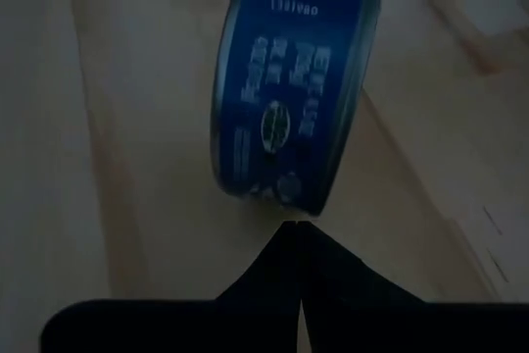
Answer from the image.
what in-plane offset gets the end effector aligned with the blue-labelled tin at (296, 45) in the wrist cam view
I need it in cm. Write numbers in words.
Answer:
Left by zero centimetres / up by six centimetres.
